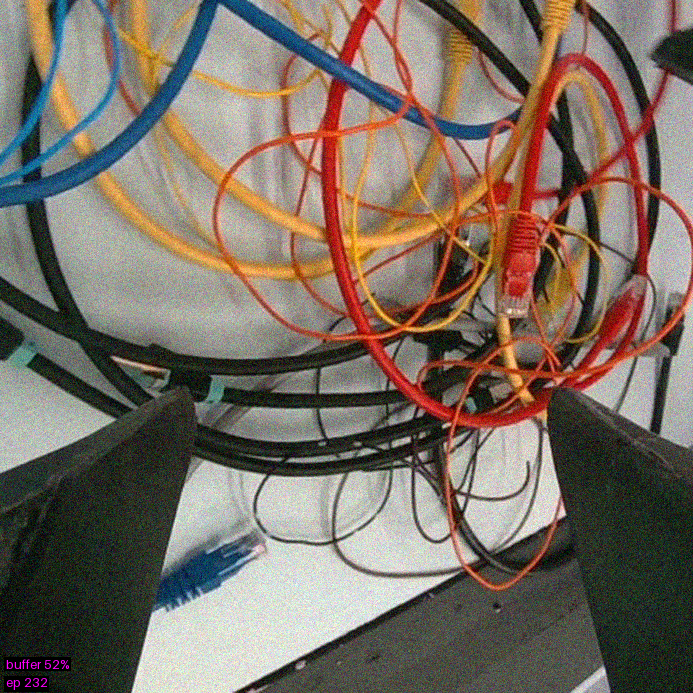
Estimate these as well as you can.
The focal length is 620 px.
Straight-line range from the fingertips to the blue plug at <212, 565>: 13.4 cm.
